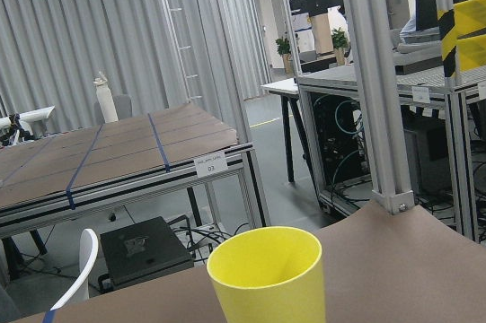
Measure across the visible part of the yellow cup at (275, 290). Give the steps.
Real span: about 6.8 cm
Endpoints: (216, 293), (323, 289)
Span in pixels = sqrt((323 - 216)^2 + (293 - 289)^2) = 107 px
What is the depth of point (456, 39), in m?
1.17
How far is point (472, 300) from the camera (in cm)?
31.9
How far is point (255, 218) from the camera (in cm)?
113.4
